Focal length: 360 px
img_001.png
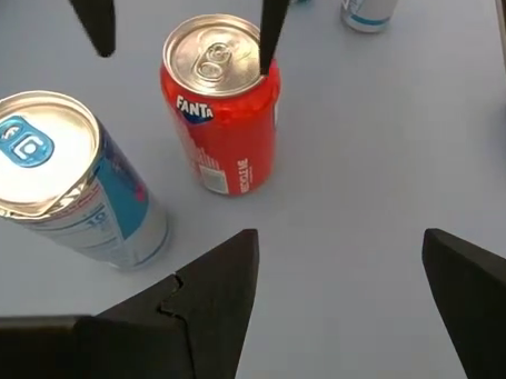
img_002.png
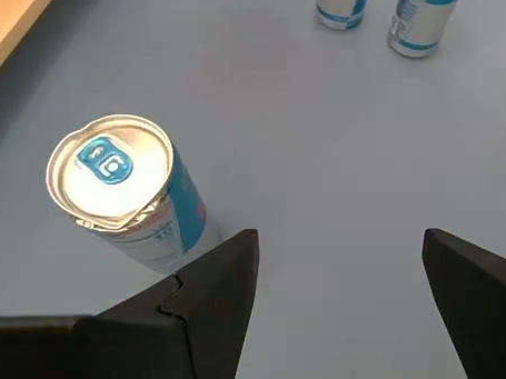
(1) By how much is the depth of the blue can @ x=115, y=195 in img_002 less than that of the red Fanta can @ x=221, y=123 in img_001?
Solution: 3.7 cm
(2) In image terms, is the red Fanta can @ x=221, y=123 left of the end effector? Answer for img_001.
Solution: yes
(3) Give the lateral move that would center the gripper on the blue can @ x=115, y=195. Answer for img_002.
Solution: 8.5 cm left
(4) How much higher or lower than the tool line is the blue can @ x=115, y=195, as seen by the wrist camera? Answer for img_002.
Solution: 0.3 cm up
